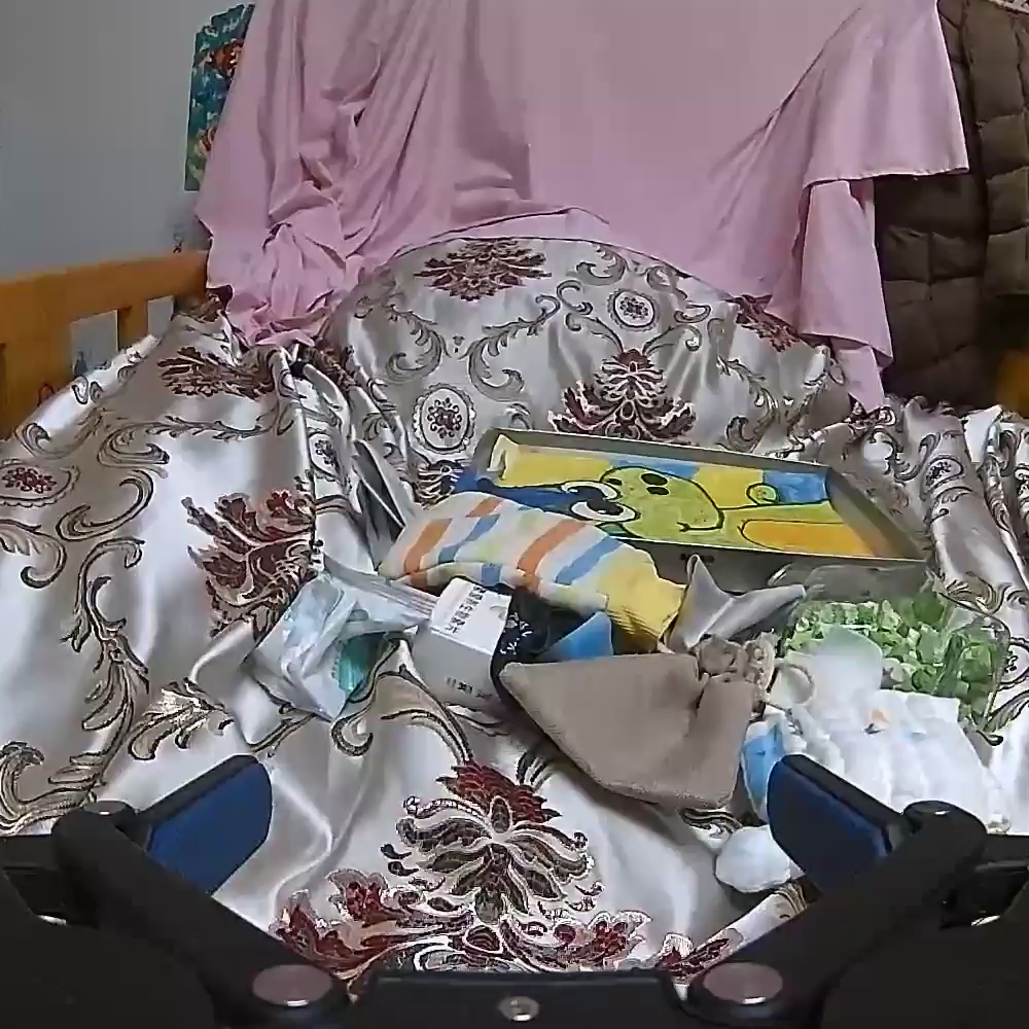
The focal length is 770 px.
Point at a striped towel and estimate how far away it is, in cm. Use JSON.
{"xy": [485, 539], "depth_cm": 43.0}
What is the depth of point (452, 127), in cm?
113.3
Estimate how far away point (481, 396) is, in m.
0.77
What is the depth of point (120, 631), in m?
0.32
